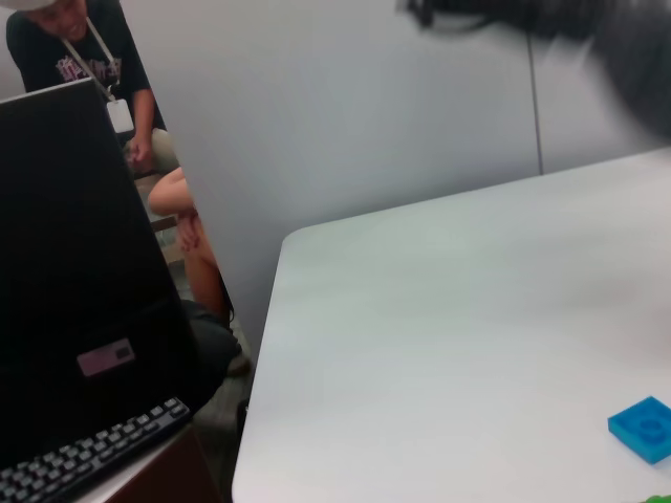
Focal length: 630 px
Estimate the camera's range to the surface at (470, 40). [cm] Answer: About 64 centimetres
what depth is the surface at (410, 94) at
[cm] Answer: About 66 centimetres
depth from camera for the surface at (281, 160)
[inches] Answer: About 27 inches
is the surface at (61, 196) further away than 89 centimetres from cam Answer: No
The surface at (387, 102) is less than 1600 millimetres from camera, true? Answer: Yes
